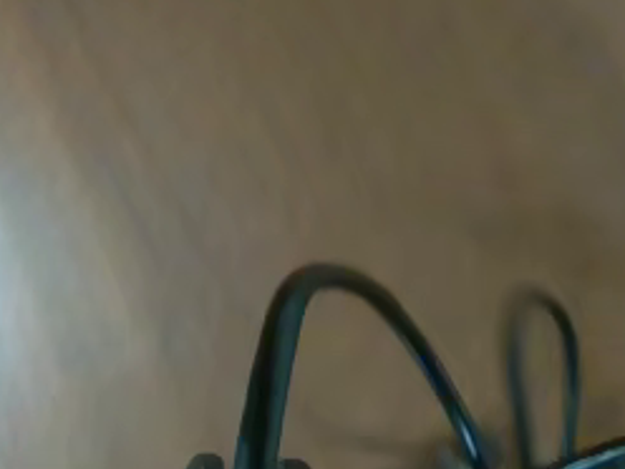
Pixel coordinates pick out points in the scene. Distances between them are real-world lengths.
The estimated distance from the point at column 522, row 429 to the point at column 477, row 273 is 7 cm.
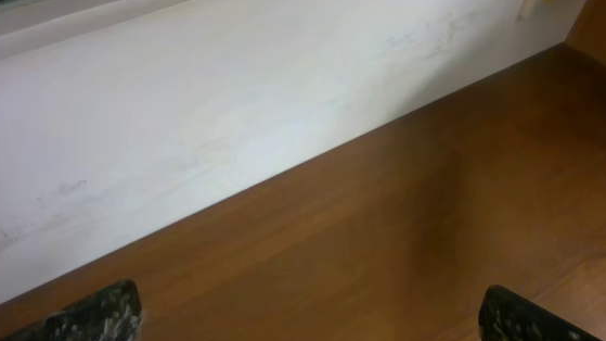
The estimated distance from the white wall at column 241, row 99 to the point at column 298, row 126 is 13 cm.
